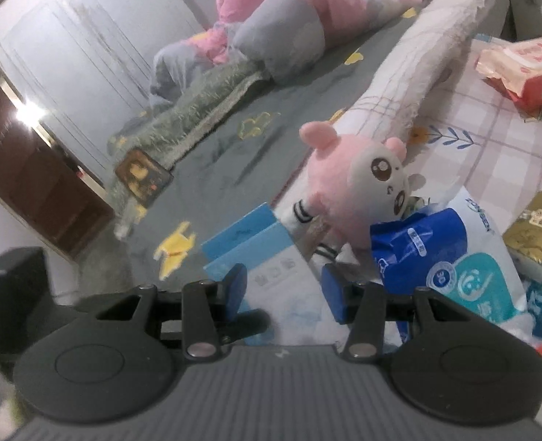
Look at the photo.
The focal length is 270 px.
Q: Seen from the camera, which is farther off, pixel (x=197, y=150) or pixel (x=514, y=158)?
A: pixel (x=197, y=150)
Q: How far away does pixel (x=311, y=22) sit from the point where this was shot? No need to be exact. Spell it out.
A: eighteen inches
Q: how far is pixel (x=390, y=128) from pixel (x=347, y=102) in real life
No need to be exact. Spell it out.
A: four inches
